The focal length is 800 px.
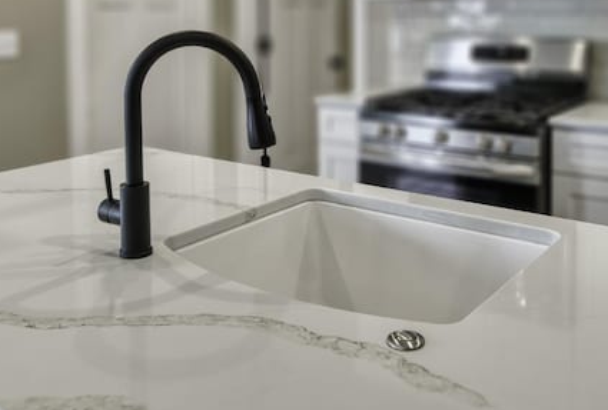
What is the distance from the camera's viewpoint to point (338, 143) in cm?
365

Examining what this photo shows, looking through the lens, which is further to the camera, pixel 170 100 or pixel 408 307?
pixel 170 100

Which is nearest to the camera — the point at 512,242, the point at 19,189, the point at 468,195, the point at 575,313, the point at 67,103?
the point at 575,313

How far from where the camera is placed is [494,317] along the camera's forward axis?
3.42ft

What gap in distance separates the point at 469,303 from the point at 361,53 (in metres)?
2.80

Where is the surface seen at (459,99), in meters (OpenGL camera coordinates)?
(0.69, 0.47, -3.52)

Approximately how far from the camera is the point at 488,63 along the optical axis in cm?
368

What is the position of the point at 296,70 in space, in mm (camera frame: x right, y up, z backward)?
(-47, 890, -5293)

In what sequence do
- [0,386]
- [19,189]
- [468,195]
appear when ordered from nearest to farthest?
[0,386]
[19,189]
[468,195]

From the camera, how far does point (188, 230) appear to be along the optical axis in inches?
56.6

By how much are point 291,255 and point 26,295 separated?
0.62m

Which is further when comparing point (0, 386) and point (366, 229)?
point (366, 229)

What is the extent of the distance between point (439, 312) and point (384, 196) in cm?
27

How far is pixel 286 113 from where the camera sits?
206 inches

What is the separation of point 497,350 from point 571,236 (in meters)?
0.52

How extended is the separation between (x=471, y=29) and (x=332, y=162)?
932 mm

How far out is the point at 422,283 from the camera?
1.57 meters

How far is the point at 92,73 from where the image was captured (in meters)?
4.15

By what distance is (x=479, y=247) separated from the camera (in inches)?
58.5

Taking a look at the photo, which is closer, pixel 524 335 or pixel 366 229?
pixel 524 335

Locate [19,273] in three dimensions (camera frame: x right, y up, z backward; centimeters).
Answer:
(-43, -10, -124)

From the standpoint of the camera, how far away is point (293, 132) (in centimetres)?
531

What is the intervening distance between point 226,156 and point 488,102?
1934 millimetres
